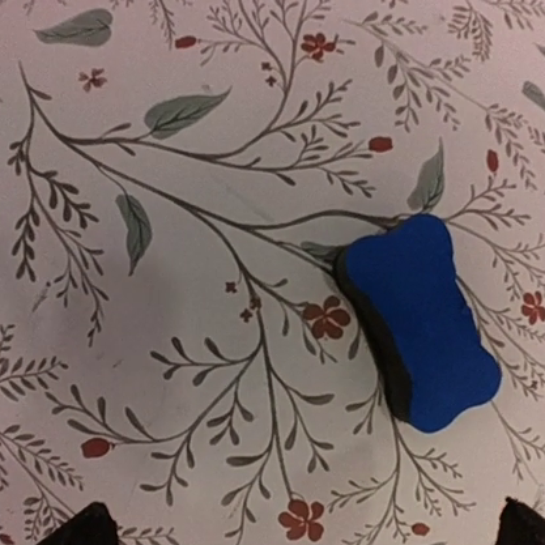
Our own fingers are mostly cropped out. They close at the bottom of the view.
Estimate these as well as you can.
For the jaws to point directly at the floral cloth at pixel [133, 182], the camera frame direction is up.
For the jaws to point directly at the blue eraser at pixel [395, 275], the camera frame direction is up.
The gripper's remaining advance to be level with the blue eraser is 67 mm.
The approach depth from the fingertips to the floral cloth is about 85 mm.
